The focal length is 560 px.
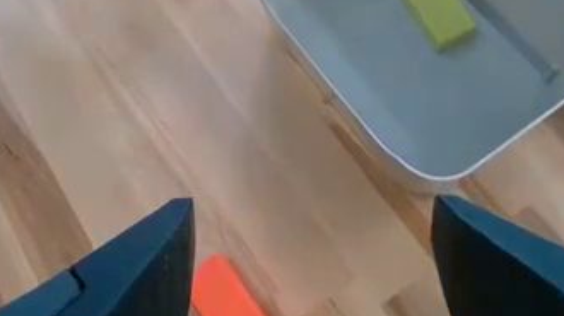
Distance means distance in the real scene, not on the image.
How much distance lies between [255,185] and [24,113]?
189 millimetres

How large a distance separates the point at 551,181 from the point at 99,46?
1.107ft

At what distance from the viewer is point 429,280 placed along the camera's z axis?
35.3cm

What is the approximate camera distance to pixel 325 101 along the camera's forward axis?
0.39 m

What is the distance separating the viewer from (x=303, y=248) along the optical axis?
0.37 m

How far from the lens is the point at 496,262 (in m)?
0.08

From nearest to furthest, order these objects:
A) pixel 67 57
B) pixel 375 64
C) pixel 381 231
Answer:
pixel 381 231, pixel 375 64, pixel 67 57

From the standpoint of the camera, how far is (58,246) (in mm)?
383

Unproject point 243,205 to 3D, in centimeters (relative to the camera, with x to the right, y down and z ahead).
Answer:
(-2.6, 3.2, 37.8)

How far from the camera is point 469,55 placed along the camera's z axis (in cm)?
38.6

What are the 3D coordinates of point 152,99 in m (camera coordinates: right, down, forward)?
(-0.096, -0.043, 0.407)

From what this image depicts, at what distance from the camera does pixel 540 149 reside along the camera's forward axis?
0.37 meters

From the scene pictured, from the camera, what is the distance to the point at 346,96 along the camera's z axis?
0.39 m

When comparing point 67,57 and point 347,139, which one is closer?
point 347,139

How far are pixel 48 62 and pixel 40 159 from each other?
8.0 cm

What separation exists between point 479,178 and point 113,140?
0.26 m

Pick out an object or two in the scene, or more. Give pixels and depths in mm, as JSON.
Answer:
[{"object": "yellow-green block", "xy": [436, 5], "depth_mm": 386}]

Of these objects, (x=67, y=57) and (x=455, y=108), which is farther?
(x=67, y=57)
